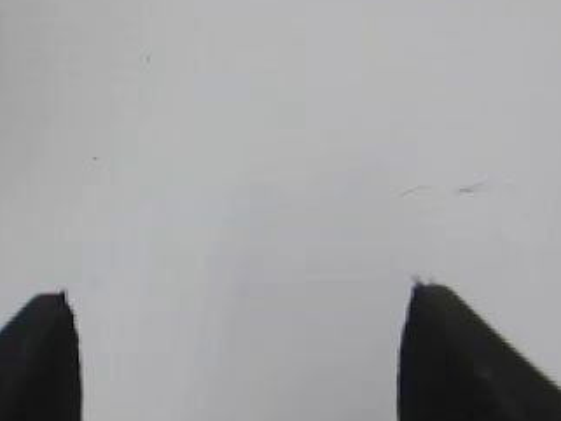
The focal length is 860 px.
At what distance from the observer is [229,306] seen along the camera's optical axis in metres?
0.361

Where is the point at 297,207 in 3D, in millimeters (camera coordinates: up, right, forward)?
(2, 8, 388)

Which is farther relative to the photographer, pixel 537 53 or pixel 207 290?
pixel 537 53

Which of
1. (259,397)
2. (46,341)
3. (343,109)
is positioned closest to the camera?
(46,341)

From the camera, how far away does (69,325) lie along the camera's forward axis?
0.110 metres

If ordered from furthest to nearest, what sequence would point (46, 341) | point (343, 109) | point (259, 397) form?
point (343, 109) > point (259, 397) > point (46, 341)

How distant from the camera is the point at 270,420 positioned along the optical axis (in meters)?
0.338

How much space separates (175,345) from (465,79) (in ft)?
0.650

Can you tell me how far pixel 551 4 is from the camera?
46.0 cm

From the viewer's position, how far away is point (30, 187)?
1.263ft

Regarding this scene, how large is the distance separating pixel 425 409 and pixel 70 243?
0.283 m

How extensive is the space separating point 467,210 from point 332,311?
0.266 feet

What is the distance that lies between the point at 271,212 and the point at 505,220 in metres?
0.105

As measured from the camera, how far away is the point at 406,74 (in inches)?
16.94

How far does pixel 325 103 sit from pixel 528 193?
104mm

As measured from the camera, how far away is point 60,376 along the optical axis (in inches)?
4.17

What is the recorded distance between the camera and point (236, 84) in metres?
0.421

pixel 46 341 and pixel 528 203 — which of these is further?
pixel 528 203

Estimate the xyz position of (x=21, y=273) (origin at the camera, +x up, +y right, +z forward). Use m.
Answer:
(-0.027, -0.110, 0.363)

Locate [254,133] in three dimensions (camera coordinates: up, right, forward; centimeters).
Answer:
(3.7, -1.3, 40.7)

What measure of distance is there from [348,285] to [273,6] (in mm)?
165

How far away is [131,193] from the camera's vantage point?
1.269ft

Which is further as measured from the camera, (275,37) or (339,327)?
(275,37)
